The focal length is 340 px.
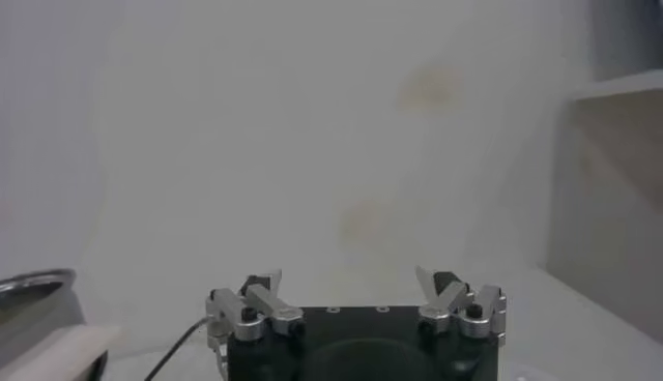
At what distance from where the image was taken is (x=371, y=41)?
1.579 ft

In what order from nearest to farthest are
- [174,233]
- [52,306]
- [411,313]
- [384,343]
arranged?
[384,343], [411,313], [52,306], [174,233]

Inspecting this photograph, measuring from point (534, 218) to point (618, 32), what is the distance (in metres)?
0.30

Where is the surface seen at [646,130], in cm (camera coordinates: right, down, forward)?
(47.9, -10.1, 51.7)

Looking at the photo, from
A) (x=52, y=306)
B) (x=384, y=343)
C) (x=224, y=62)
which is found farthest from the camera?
(x=224, y=62)

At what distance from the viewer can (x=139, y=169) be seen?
1.668 ft

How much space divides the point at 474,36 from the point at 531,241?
1.095ft

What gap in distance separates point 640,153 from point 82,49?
844mm

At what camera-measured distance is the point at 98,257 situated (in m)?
0.54

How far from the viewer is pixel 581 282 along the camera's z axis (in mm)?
574

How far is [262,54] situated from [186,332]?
42.4cm

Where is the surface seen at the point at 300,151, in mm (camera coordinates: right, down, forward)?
(-50, -67, 509)

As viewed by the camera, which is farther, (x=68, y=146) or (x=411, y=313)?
(x=68, y=146)

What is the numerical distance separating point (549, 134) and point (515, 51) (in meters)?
0.14

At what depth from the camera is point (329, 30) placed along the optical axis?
475mm

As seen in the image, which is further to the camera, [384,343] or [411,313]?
[411,313]

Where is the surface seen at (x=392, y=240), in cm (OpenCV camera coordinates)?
(9.2, 7.0, 54.4)

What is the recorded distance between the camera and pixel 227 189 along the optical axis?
51.7 centimetres

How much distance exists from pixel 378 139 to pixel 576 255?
1.267ft

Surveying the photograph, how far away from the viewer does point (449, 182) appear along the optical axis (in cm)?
53.0

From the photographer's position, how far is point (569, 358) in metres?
0.35

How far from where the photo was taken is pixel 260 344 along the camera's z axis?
0.14 metres

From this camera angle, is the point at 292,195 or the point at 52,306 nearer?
the point at 52,306
